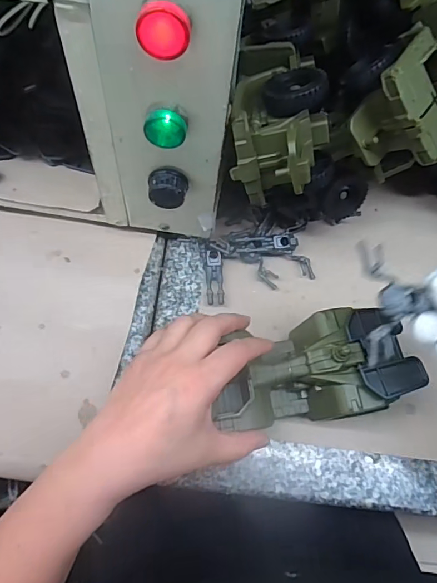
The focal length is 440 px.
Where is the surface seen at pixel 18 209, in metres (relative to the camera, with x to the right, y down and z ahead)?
(-0.193, -0.078, 0.418)

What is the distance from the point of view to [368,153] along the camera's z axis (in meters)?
0.33

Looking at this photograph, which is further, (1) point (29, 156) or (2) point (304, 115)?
(1) point (29, 156)

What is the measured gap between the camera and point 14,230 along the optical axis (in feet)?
1.37

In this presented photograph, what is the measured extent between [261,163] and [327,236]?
15.9cm

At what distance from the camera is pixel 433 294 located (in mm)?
264

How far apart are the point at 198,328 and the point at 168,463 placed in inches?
3.49

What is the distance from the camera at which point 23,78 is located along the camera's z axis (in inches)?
17.71

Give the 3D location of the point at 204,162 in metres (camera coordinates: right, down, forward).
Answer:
(-0.010, -0.097, 0.328)

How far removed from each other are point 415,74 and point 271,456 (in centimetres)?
30.7

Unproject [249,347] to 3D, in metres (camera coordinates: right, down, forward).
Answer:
(0.021, 0.038, 0.301)

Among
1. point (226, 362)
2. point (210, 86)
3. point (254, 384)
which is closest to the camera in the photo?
point (210, 86)

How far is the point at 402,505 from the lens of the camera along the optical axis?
359mm

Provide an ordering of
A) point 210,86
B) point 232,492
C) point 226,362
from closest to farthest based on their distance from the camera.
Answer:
point 210,86 → point 226,362 → point 232,492

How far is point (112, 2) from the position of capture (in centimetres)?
22.4

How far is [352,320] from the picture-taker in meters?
0.34

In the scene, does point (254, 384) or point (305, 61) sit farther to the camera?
point (305, 61)

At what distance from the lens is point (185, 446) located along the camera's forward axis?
0.28m

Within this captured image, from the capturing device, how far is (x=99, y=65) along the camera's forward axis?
262 mm

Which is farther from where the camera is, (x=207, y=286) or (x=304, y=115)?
(x=207, y=286)

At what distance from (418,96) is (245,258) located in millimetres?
197

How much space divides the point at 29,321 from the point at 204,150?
0.726 feet

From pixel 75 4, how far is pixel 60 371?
0.28m
